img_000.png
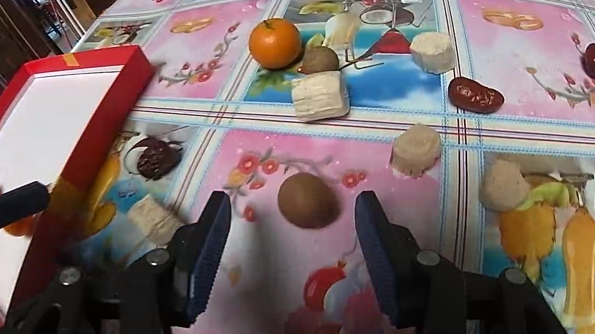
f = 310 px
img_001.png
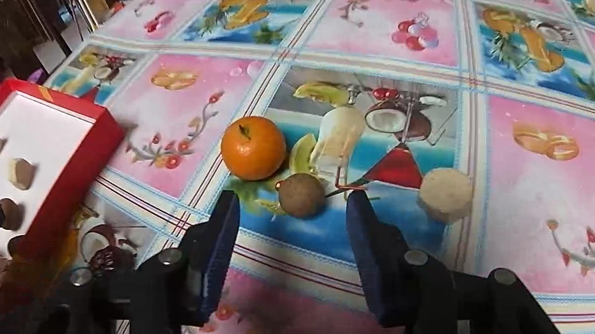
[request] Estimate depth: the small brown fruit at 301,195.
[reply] Approximately 13.8 cm
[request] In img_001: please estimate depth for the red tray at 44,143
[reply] Approximately 21.6 cm
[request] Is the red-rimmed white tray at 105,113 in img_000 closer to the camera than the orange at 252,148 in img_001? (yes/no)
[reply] No
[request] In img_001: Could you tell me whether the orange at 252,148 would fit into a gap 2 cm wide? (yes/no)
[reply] No
